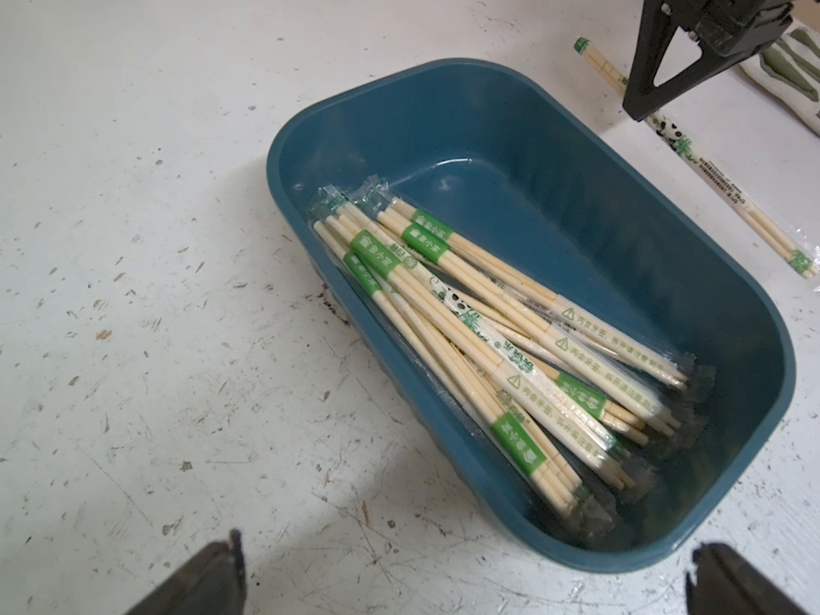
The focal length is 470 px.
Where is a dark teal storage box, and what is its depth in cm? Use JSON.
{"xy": [459, 129], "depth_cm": 32.9}
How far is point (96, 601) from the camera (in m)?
0.179
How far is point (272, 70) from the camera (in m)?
0.351
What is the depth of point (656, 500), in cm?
20.9
